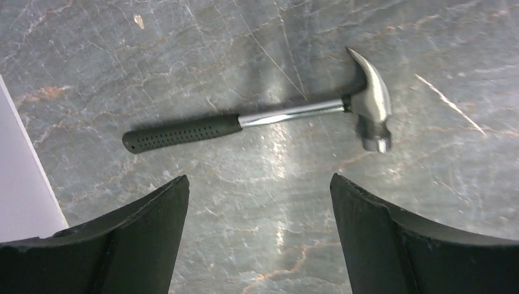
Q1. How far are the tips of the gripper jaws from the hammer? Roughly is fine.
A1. 9 centimetres in a straight line.

